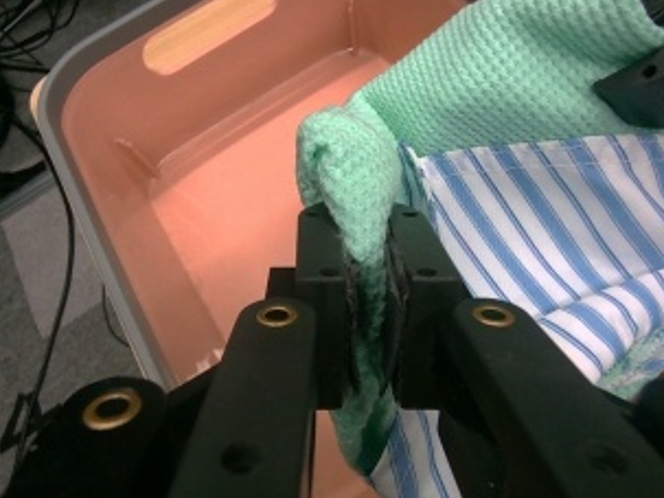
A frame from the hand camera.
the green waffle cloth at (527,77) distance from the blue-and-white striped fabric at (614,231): 4.7cm
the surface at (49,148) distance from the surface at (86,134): 3.1cm
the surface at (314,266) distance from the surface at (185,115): 23.1cm
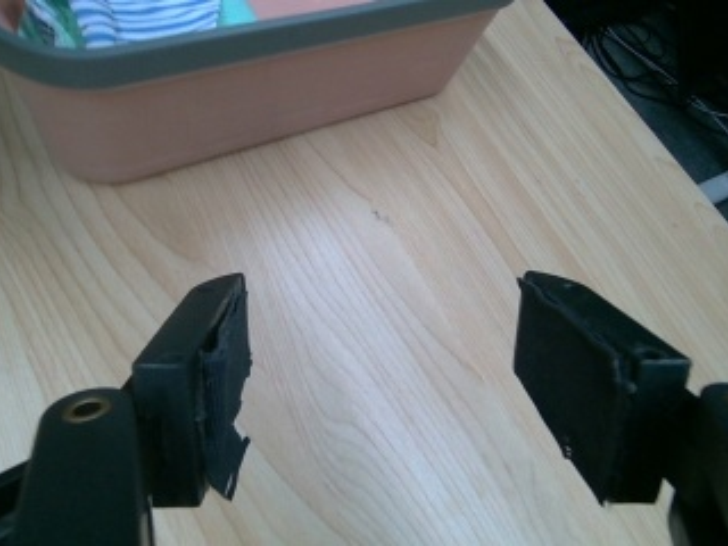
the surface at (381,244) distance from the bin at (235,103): 10.4cm
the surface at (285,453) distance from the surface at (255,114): 16.2cm
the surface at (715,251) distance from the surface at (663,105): 149.0cm
